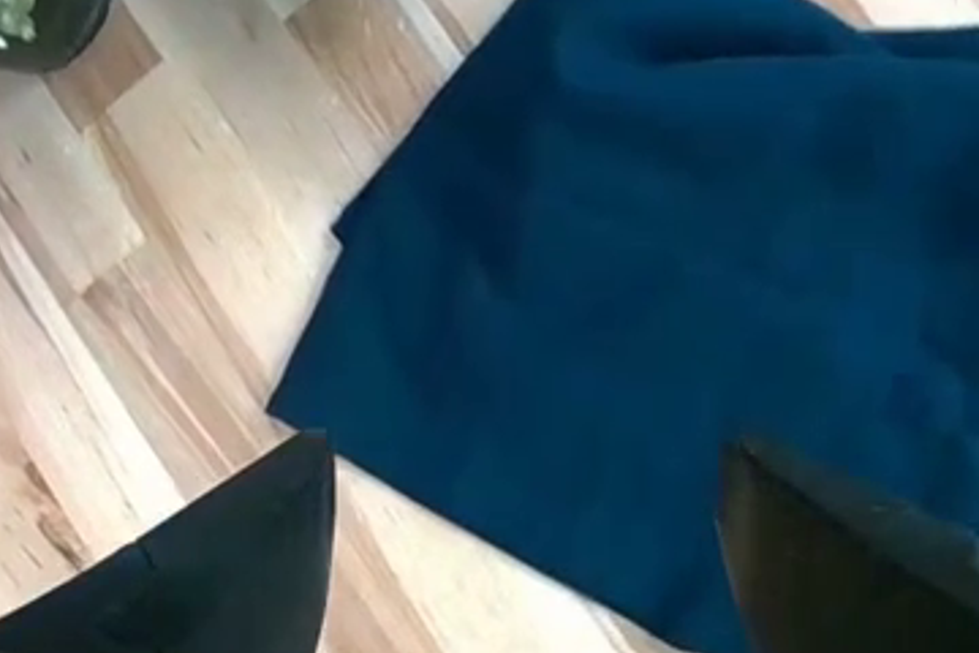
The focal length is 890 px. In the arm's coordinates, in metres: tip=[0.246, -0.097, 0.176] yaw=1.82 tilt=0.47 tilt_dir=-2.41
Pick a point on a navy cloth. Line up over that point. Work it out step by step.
Navy cloth: at (760, 289)
Going straight down, the gripper lands at: (616, 402)
Offset right in the picture ~ 0.044 m
Offset up in the picture ~ 0.035 m
Picture right, in the arm's axes = (cos(yaw), sin(yaw)) = (cos(1.82), sin(1.82)) = (-0.247, 0.969)
Picture up, in the arm's axes = (-sin(yaw), cos(yaw)) = (-0.969, -0.247)
Move = offset right * picture right + offset up * picture up = 0.044 * (-0.247, 0.969) + 0.035 * (-0.969, -0.247) = (-0.045, 0.034) m
Goal = tip + move = (0.246, -0.097) + (-0.045, 0.034) = (0.201, -0.063) m
Length of the move = sqrt((-0.045)**2 + 0.034**2) = 0.056 m
Lined up to begin with (within 0.02 m)? 0.056 >= 0.02, so no
